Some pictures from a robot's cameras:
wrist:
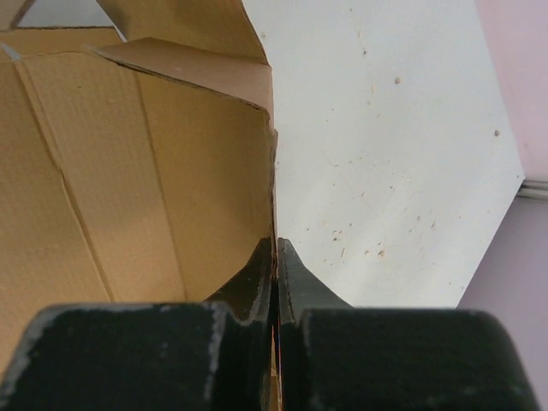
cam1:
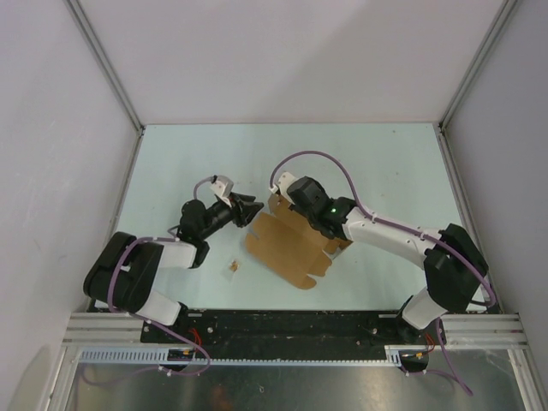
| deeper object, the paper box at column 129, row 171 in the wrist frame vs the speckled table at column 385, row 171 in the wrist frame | the speckled table |
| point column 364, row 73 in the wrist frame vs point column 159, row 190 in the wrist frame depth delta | 5 in |
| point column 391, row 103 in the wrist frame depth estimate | 15 in |
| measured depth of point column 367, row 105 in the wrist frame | 14 in |
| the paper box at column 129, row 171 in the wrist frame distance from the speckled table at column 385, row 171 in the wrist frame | 11 in |
